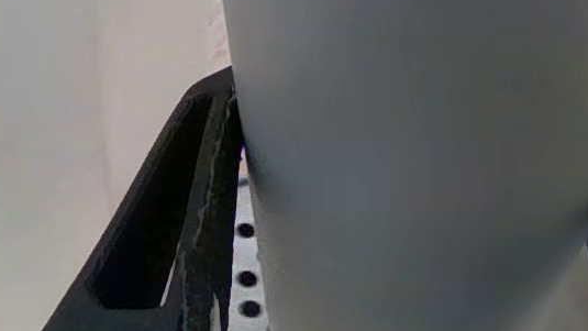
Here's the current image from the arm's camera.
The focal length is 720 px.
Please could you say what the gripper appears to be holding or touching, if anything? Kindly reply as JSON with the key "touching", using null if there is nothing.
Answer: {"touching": "large smooth grey object"}
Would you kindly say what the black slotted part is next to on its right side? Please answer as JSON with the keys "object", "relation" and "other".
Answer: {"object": "black slotted part", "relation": "next to", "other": "large smooth grey object"}
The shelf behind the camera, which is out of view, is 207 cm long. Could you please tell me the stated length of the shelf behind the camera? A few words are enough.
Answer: 207 cm
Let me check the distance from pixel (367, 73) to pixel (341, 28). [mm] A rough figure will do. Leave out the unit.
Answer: 7
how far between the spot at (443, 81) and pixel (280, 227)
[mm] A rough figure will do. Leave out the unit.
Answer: 48
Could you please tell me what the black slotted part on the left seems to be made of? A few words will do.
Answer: Probably black plastic
